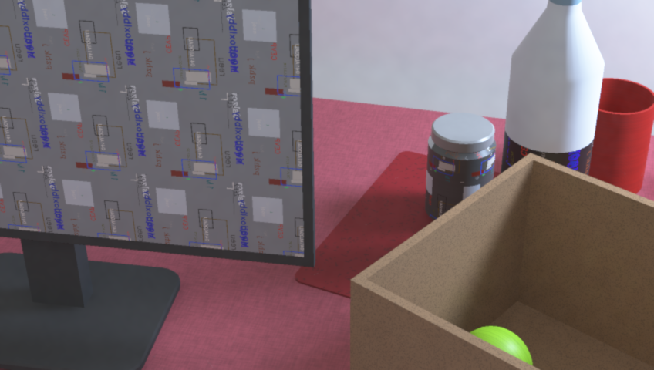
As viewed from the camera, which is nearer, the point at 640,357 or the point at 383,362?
the point at 383,362

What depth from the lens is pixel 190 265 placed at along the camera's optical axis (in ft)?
3.782

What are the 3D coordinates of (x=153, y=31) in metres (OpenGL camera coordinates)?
(-0.144, 0.127, -0.886)

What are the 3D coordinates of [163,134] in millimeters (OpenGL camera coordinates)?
(-143, 44, -939)

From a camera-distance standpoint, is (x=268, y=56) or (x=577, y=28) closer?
(x=268, y=56)

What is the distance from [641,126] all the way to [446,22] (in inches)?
14.23

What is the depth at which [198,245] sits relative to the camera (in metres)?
0.998

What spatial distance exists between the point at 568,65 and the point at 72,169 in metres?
0.465

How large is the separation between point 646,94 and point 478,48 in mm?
297

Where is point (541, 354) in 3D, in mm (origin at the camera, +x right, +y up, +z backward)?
(203, -162, -1019)

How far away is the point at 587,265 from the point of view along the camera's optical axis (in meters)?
1.008

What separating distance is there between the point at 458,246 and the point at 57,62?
15.05 inches

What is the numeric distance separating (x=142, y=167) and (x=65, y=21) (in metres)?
0.147

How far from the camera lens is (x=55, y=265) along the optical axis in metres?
1.054

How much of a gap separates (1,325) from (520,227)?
20.30 inches

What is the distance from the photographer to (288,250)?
3.224 feet

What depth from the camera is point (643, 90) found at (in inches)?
49.15

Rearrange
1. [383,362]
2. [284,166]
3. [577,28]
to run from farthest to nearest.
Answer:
[577,28] > [284,166] > [383,362]

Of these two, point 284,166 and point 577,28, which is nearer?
point 284,166

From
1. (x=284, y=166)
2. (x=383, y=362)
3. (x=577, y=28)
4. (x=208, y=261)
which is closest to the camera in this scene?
(x=383, y=362)

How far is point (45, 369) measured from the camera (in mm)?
1004

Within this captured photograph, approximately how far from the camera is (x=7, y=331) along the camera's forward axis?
104.7 cm

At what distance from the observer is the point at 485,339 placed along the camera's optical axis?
36.79 inches
